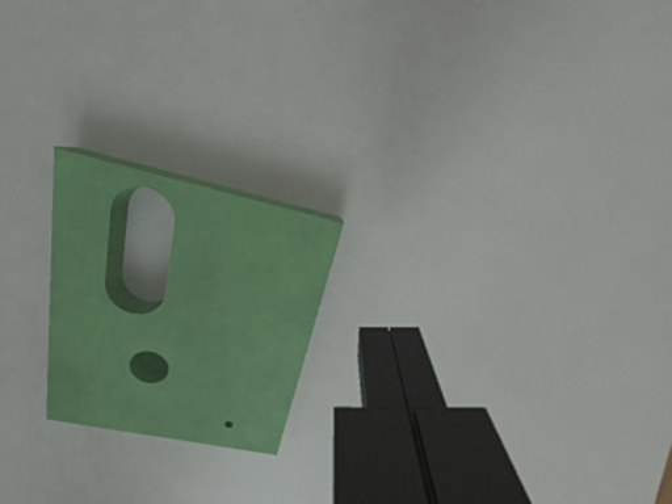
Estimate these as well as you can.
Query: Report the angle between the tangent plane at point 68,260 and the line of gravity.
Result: around 90°
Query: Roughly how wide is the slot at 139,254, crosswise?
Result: around 3.0 cm
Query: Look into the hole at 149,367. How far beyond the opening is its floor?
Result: around 1.2 cm
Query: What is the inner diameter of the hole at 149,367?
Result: around 2.2 cm
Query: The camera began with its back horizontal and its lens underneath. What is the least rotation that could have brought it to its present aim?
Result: around 17°
